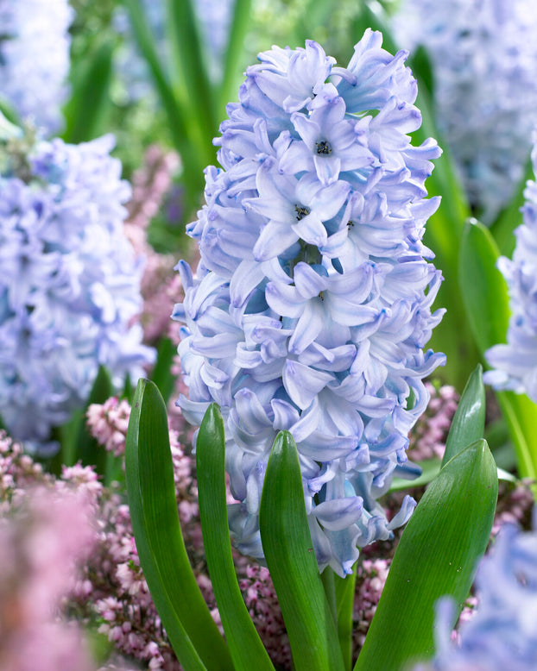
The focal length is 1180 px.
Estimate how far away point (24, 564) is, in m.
0.222
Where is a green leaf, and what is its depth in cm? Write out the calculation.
Pixel: (167, 537)
Opposite edges: (138, 382), (198, 669)
Apparent span = √((198 − 138)² + (669 − 382)²) = 293 px
Real span ≈ 8.5 cm
Distance = focal length × real span / apparent span = 1180 × 8.5 / 293 = 34.2 cm
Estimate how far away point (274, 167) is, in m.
0.324
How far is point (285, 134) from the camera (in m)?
0.328
